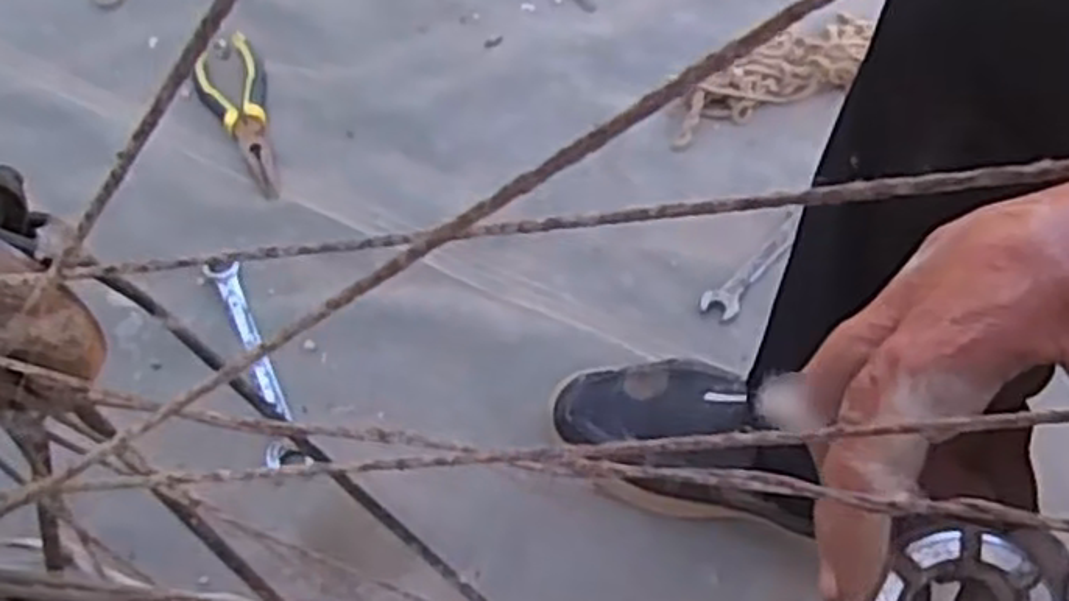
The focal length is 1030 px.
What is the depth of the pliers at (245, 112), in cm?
87.9
